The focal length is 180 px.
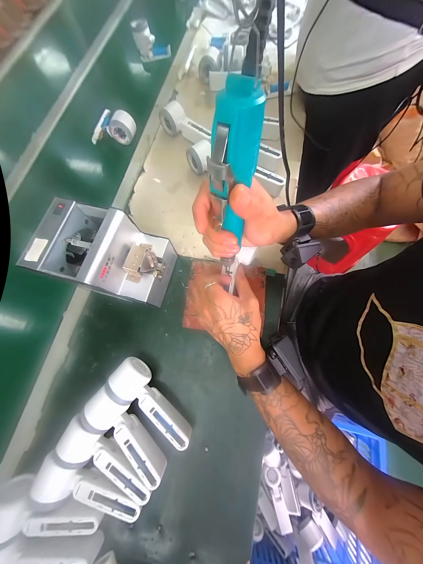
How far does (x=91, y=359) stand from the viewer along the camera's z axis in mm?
355

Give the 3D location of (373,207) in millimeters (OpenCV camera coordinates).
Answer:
(262, -121, 291)

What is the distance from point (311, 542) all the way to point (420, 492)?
2.005ft

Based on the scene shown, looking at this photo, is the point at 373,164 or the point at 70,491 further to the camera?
the point at 373,164

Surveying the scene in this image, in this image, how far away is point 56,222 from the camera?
0.904 feet

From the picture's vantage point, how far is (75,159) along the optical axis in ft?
5.425

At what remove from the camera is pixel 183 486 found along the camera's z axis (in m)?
0.293

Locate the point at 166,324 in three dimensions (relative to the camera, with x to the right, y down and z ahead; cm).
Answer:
(-9.2, 8.8, 36.7)

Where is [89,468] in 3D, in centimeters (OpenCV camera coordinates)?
(-19.4, 29.5, 28.4)

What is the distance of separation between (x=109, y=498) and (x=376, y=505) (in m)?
0.343

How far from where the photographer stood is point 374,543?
0.637 feet

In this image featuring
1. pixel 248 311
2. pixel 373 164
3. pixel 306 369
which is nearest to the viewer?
pixel 248 311

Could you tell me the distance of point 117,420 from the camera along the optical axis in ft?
0.951

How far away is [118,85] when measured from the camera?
140.8 cm

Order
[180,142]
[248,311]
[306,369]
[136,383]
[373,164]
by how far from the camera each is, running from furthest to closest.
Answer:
[373,164]
[180,142]
[306,369]
[136,383]
[248,311]

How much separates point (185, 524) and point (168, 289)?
374 mm

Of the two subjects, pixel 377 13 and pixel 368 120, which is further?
pixel 368 120

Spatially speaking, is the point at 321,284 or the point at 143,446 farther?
the point at 321,284

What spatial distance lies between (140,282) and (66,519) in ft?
1.139

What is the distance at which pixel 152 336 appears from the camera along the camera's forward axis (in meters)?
0.362

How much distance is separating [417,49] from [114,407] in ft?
2.672

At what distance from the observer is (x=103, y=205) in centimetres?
197.0

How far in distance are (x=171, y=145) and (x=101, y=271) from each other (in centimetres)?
43.6
